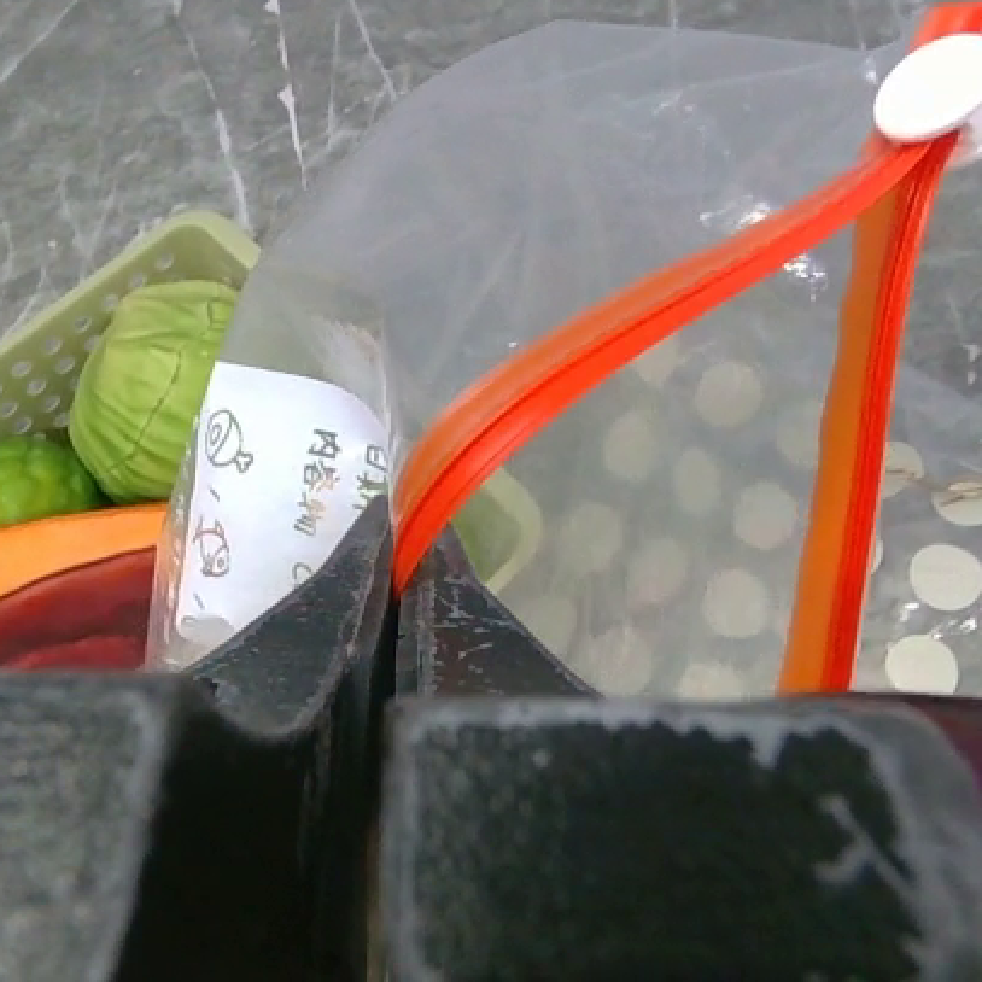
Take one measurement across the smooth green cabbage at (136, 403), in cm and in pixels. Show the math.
Real span ≈ 8.8 cm
Opposite edges: (106, 492), (177, 282)
Span in pixels = √((177 - 106)² + (492 - 282)²) = 222 px
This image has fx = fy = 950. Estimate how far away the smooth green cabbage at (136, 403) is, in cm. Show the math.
Distance = focal length · real span / span in pixels = 950 · 8.8 / 222 = 37.7 cm
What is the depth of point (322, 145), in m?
0.523
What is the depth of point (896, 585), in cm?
41.4
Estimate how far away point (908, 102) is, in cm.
12.3
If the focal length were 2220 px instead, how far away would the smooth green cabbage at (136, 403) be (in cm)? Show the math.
Distance = focal length · real span / span in pixels = 2220 · 8.8 / 222 = 88.0 cm
